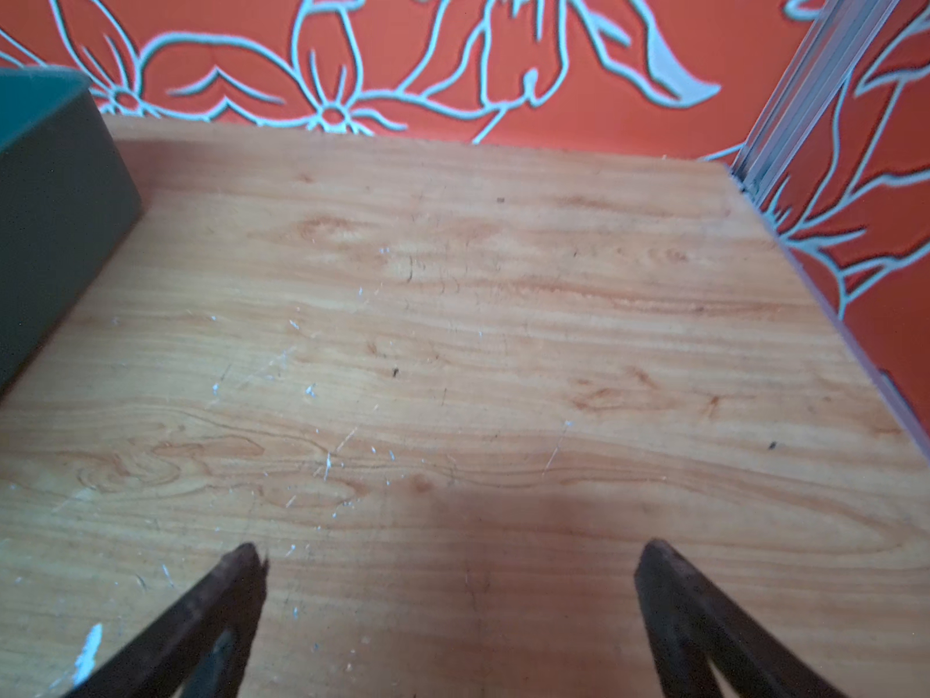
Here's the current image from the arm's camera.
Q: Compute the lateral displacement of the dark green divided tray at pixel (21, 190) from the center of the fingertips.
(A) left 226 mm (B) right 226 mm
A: A
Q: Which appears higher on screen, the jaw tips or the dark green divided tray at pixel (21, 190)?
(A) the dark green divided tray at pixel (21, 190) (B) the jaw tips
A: A
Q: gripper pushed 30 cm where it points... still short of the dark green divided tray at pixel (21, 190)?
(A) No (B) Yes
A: A
